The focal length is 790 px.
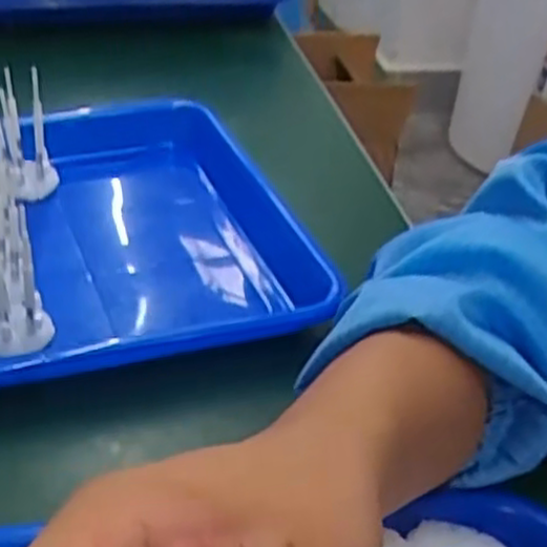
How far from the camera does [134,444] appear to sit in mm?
364

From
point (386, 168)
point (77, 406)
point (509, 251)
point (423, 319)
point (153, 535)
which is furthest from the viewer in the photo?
point (386, 168)

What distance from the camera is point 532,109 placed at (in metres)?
1.860

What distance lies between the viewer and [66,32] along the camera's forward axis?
0.748 metres

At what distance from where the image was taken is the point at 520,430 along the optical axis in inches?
12.49

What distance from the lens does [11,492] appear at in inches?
13.05

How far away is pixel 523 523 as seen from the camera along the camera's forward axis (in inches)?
12.53

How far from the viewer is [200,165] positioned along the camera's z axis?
58.5 cm

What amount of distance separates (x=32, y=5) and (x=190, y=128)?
0.244m

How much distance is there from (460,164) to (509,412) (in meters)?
1.922

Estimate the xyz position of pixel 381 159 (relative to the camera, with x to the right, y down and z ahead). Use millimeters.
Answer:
(172, -182, 1411)

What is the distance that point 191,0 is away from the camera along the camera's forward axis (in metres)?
0.745

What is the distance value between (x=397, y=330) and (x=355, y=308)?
23 mm

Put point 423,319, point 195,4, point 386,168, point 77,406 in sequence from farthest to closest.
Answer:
point 386,168 > point 195,4 > point 77,406 > point 423,319

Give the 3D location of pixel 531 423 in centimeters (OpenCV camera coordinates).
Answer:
(9.8, 5.9, 31.5)

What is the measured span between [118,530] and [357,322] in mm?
156

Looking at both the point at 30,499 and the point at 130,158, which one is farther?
the point at 130,158

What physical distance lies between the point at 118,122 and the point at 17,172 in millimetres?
90

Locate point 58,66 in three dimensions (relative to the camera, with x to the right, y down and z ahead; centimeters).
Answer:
(-21.2, -20.0, 79.1)

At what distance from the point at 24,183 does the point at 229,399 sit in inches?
8.15

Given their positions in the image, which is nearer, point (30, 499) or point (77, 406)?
point (30, 499)

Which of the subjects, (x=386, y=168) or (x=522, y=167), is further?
(x=386, y=168)

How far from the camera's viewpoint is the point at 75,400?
377 mm
